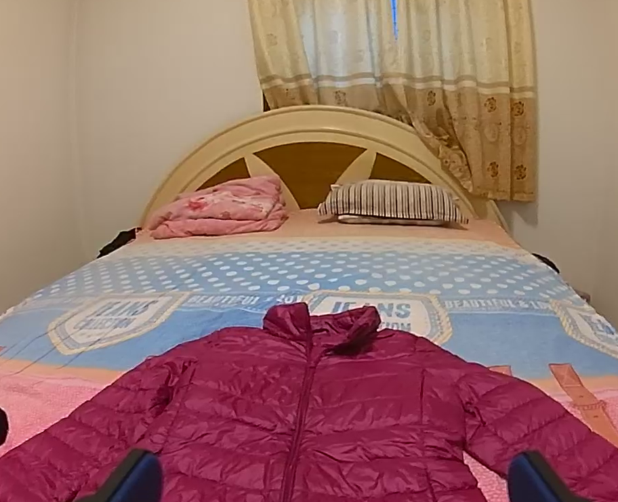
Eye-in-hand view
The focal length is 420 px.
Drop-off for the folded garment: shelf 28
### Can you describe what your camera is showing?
A magenta puffer jacket is spread out on a bed with a printed cover, with a striped pillow and a folded pink bundle near the headboard.

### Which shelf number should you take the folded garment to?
Shelf 28

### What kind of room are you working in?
I'm in a bedroom, facing a large bed by a curtained window.

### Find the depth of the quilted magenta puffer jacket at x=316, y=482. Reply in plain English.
The quilted magenta puffer jacket at x=316, y=482 sits about 35.2 cm away.

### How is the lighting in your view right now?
Fairly even, soft indoor light

